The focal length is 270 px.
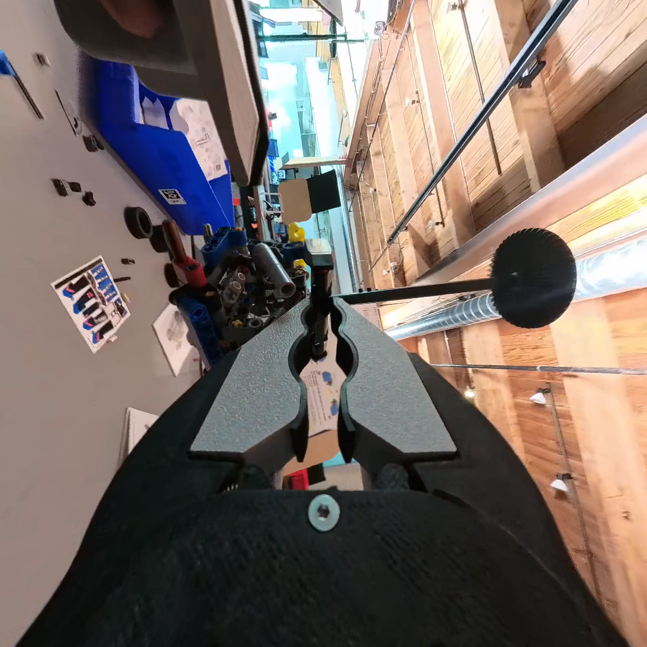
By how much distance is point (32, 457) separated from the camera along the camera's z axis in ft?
0.683

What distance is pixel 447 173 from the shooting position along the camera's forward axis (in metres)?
3.741

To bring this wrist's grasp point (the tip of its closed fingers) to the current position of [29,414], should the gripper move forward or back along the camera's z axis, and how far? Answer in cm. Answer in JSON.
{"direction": "forward", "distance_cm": 5.7}

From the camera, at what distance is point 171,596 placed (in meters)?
0.040

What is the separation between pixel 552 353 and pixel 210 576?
11.871ft

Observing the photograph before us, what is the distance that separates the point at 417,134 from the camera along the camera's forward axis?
486.9 cm

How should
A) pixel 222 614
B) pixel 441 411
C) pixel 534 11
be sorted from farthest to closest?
pixel 534 11
pixel 441 411
pixel 222 614

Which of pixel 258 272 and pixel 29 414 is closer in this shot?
pixel 258 272

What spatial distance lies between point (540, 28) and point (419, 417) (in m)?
3.418

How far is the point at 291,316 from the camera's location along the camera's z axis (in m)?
0.113

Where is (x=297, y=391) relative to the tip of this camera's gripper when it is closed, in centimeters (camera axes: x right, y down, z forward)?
(-0.8, 3.4, -7.4)

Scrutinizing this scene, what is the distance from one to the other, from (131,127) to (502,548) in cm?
47.6

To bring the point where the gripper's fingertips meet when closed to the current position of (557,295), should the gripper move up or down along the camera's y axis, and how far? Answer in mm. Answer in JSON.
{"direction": "up", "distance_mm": 88}

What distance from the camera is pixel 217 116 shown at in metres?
0.105

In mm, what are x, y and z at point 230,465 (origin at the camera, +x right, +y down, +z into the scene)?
(-21, 32, 61)

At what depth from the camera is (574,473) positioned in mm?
2692

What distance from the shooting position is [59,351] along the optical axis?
24.3 centimetres

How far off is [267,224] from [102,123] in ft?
7.215

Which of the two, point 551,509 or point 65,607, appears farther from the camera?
point 551,509

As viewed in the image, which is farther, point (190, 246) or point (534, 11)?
point (534, 11)

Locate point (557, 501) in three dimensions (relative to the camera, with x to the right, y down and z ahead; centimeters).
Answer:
(252.4, 192.7, 293.1)

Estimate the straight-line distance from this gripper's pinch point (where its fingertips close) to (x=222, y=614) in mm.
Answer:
128

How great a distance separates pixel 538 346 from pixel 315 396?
10.686 ft

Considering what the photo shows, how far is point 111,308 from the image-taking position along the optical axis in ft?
1.046

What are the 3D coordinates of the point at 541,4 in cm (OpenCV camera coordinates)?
(197.8, -289.7, 246.8)

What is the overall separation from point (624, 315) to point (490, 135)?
2.460m

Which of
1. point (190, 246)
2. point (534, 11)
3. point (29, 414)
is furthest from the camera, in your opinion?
point (534, 11)
